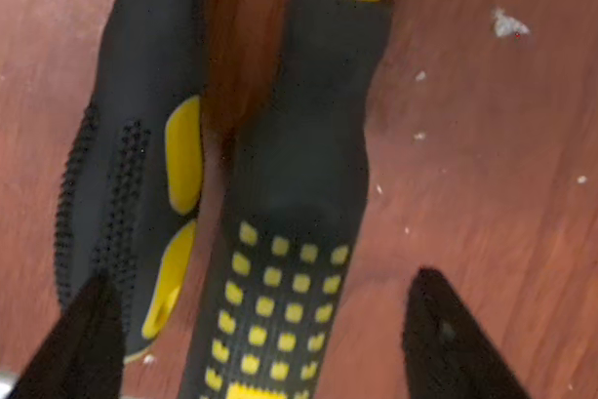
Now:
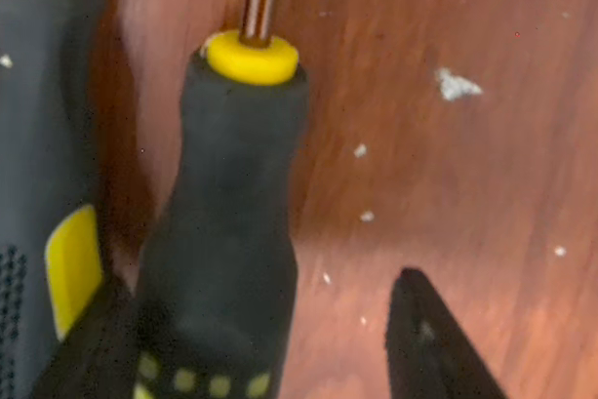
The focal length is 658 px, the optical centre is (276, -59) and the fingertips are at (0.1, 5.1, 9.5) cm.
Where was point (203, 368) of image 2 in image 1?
[295, 237]
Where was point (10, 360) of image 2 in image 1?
[131, 216]
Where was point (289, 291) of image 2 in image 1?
[365, 181]
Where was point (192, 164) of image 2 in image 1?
[296, 65]
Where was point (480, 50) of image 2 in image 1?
out of view
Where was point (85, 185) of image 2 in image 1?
[199, 77]
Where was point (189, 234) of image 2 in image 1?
[291, 124]
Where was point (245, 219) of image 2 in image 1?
[339, 115]
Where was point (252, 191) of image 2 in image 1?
[345, 92]
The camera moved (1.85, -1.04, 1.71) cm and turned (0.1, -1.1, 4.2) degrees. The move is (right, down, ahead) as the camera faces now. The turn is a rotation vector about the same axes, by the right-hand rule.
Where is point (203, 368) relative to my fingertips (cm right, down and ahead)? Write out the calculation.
Same point in image 1: (295, 237)
Lens distortion: small
Without the rotation = (295, 237) rotated by (-0.1, 1.1, -4.2) degrees = (329, 236)
Shift in y = 236 - 368 = -132 px
Pixels from centre = 236 - (-59) = 295 px
Depth = (focal length · move down - pixels from centre · move ahead) / shift = (658 · (-1.04) - 295 · 1.71) / (-132) = (-684.32 - 504.45) / (-132) = -1188.77 / (-132) = 9.0 cm
Right of the camera ≈ -1.0 cm
Down from the camera ≈ 5.5 cm
From the fingertips = (right, down, depth) - fingertips = (-1.0, 5.5, 9.0) - (0.1, 5.1, 9.5) = (-1.1, 0.4, -0.5) cm
If I closed now, would that point be between the fingertips? yes
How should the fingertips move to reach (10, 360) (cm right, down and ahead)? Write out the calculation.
Same point in image 1: (131, 216)
Lens distortion: small
Without the rotation = (131, 216) rotated by (-0.1, 1.1, -4.2) degrees = (165, 226)
Shift in x = 165 - 10 = 155 px
Pixels from centre = 165 - 276 = -111 px
Depth = (focal length · move right - pixels from centre · move ahead) / shift = (658 · 1.85 - (-111) · 1.71) / 155 = (1217.3 - (-189.81)) / 155 = 1407.11 / 155 = 9.1 cm
Right of the camera ≈ -3.7 cm
Down from the camera ≈ 5.4 cm
From the fingertips = (right, down, depth) - fingertips = (-3.7, 5.4, 9.1) - (0.1, 5.1, 9.5) = (-3.8, 0.3, -0.4) cm
If I closed now, would that point be between the fingertips? maybe
